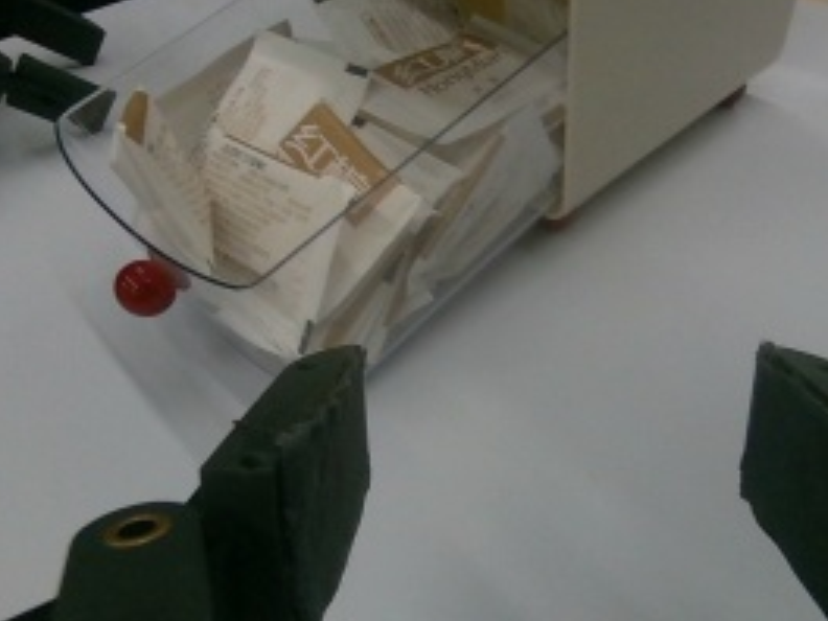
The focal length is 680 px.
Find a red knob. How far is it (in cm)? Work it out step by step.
Position in the image: (145, 283)
Edge pixels: (145, 261), (145, 315)
Apparent size = 315 − 261 = 54 px
Physical size ≈ 1.6 cm
Distance = focal length × physical size ÷ apparent size = 680 × 1.6 ÷ 54 = 20.1 cm
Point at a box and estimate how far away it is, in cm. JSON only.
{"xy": [487, 123], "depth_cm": 20.1}
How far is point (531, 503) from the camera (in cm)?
18.7
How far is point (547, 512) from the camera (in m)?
0.185
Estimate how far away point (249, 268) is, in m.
0.196
